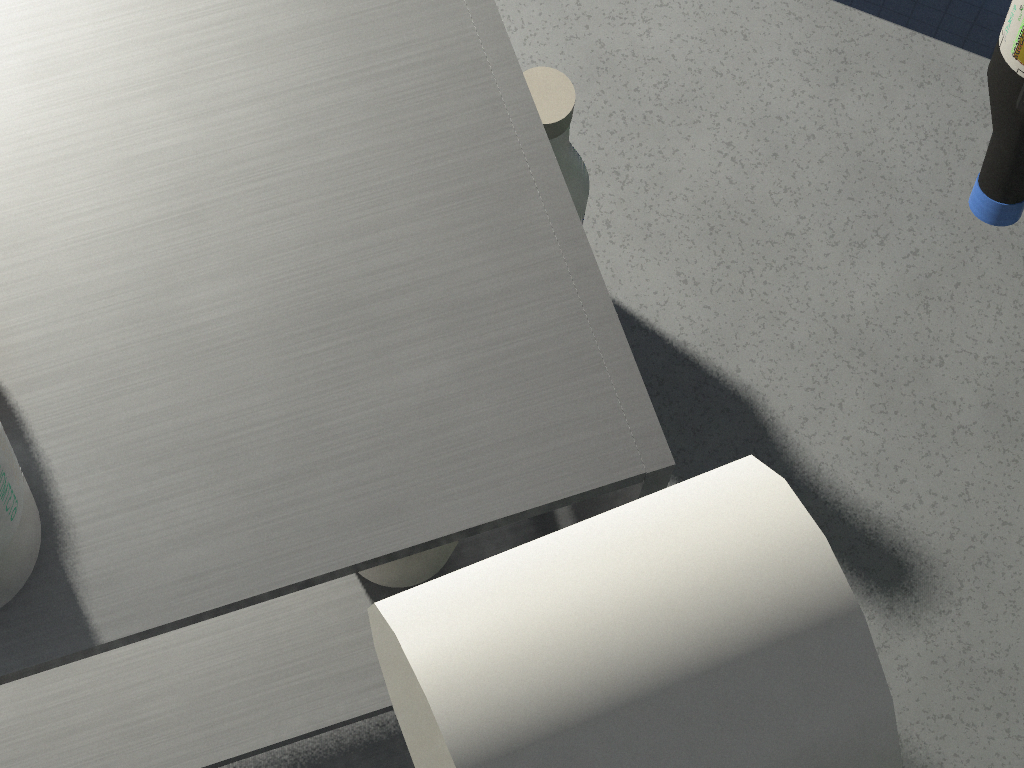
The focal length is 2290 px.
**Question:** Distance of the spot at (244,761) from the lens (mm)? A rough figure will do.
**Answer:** 1166 mm.

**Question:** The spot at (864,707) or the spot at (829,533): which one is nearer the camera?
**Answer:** The spot at (864,707).

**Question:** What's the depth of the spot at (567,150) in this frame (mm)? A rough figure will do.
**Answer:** 1107 mm.

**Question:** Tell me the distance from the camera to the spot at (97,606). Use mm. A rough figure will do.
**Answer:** 733 mm.

